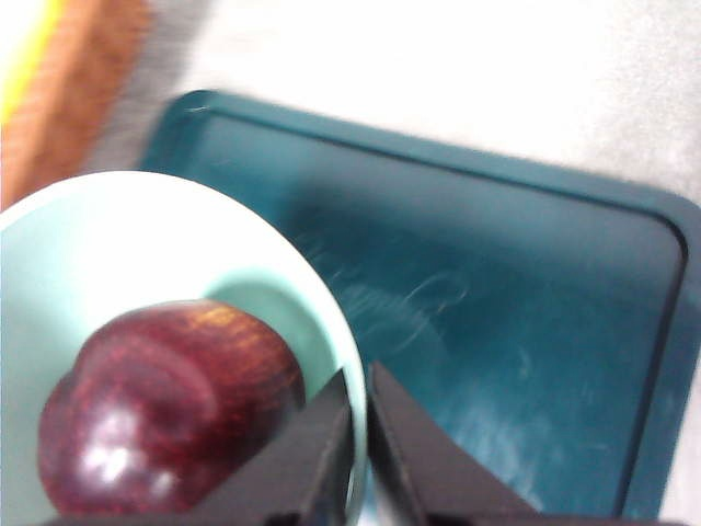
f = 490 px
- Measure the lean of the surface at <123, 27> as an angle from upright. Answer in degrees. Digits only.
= 18
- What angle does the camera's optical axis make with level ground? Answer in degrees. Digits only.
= 72
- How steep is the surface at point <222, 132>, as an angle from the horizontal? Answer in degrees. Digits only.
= 0
